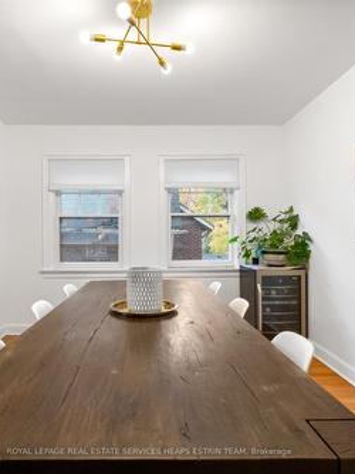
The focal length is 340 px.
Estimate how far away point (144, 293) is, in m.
1.590
